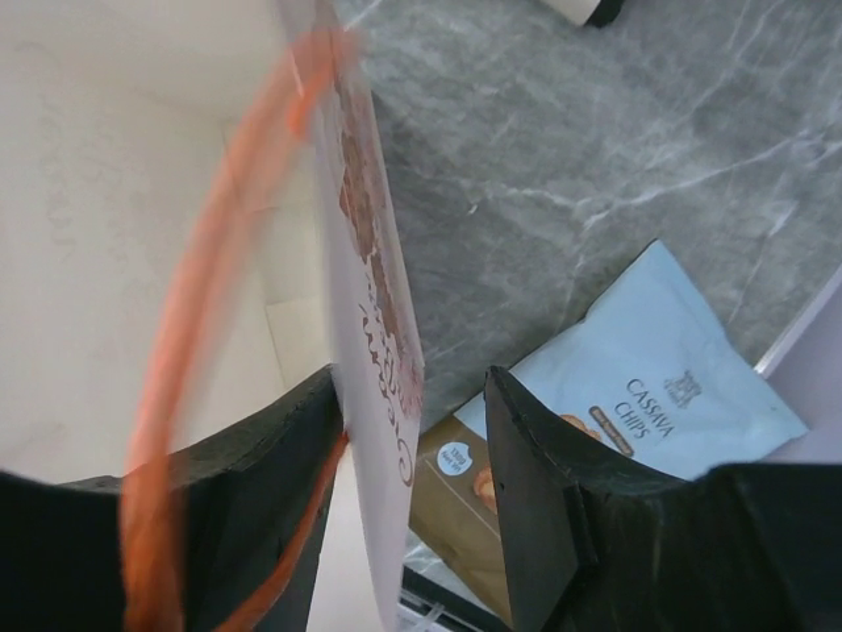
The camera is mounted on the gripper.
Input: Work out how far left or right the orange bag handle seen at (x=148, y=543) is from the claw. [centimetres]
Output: Left: 2.3 cm
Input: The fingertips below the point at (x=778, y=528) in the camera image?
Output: No
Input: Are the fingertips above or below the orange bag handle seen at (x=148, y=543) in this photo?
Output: Above
